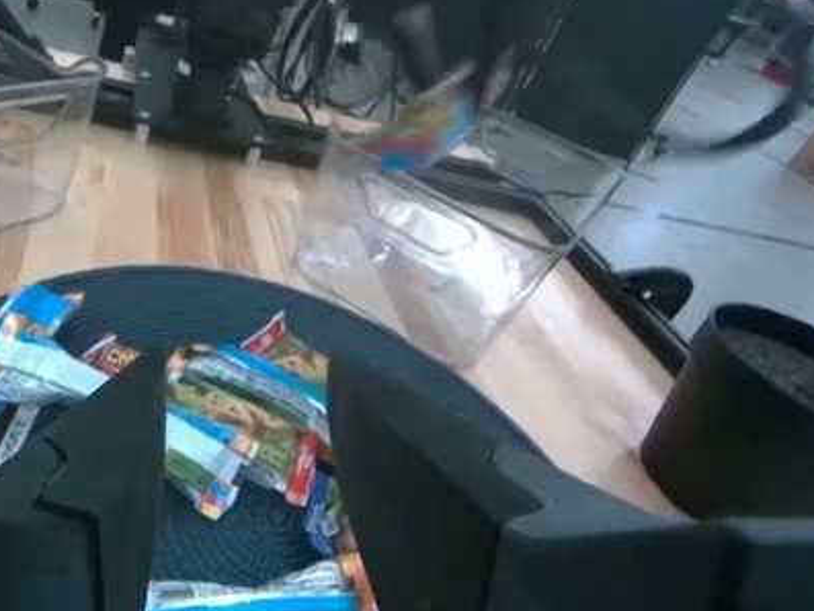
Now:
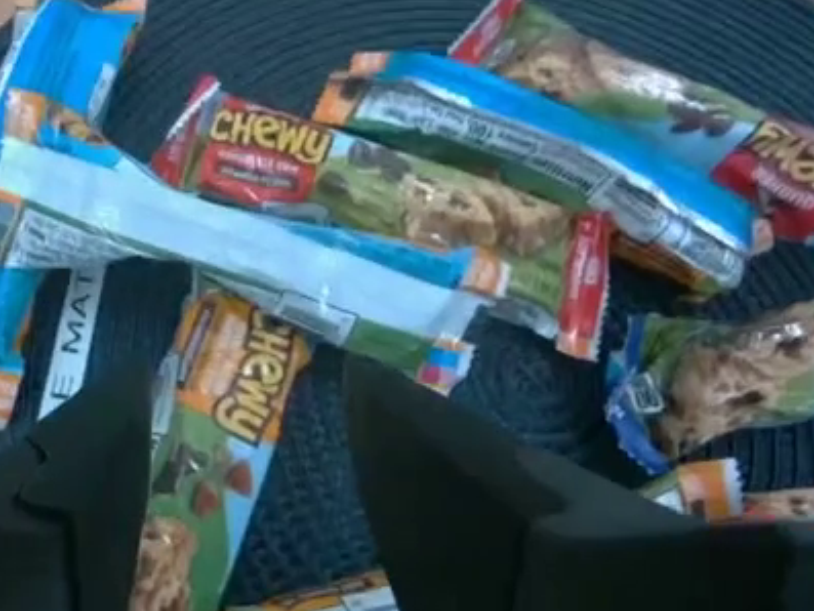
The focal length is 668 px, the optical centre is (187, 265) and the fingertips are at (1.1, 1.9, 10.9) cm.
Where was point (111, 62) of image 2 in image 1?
[59, 317]
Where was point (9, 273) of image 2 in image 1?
out of view
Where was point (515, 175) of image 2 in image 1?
[268, 406]
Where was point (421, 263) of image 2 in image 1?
[209, 428]
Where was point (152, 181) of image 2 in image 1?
[77, 362]
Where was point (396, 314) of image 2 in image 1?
[193, 451]
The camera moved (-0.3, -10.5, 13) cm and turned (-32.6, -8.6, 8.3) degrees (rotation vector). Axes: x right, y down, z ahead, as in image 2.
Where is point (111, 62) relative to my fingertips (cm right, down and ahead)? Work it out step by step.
In image 1: (59, 317)
Lens distortion: small
With the camera's turn undone = (59, 317) rotated by (32.6, 8.6, -8.3) degrees = (134, -75)
Parallax in y = -75 − 62 = -137 px
Pixels from centre = -75 − 265 = -340 px
Depth = (focal length × move down − pixels from centre × move ahead) / parallax = (668 × (-10.5) − (-340) × 13) / (-137) = (-7014 − (-4420)) / (-137) = -2594 / (-137) = 18.9 cm
Right of the camera = (x − centre x) × depth / focal length = (111 − 187) × 18.9 / 668 = -2.2 cm
Down from the camera = (y − centre y) × depth / focal length = (62 − 265) × 18.9 / 668 = -5.7 cm
From the fingertips = (right, down, depth) − fingertips = (-2.2, -5.7, 18.9) − (1.1, 1.9, 10.9) = (-3.3, -7.6, 8.0) cm
Between the fingers? no
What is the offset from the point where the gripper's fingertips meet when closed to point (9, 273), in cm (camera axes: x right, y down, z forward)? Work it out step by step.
In image 1: out of view, so can't triangulate
Depth by eye ≈ 16.6 cm
Right of the camera = (x − centre x) × depth / focal length = (9 − 187) × 16.6 / 668 = -4.4 cm
Down from the camera = (y − centre y) × depth / focal length = (273 − 265) × 16.6 / 668 = 0.2 cm
From the fingertips = (right, down, depth) − fingertips = (-4.4, 0.2, 16.6) − (1.1, 1.9, 10.9) = (-5.5, -1.7, 5.7) cm
Between the fingers? no
